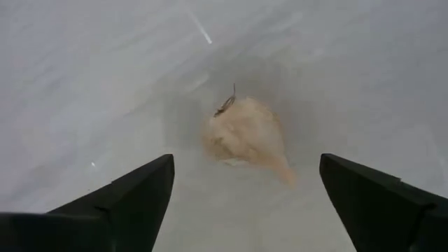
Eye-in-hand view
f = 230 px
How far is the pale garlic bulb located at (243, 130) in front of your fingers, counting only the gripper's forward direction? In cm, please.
The remaining forward travel before the fingers are even with the pale garlic bulb located at (243, 130) is 1.9 centimetres.

